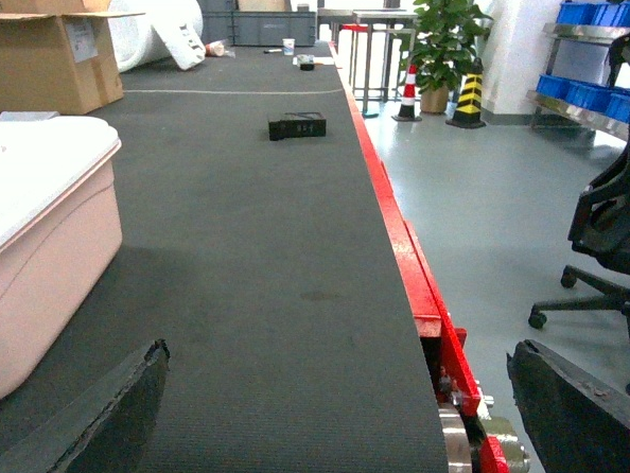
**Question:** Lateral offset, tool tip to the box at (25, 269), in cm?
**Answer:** The left/right displacement of the box at (25, 269) relative to the tool tip is 22.8 cm left.

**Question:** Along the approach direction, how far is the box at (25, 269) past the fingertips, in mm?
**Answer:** Along where the gripper points, the separation between its tips and the box at (25, 269) is 204 mm.

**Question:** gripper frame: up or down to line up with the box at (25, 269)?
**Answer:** In gripper coordinates, pointing straight at the box at (25, 269) requires the gripper to move down.

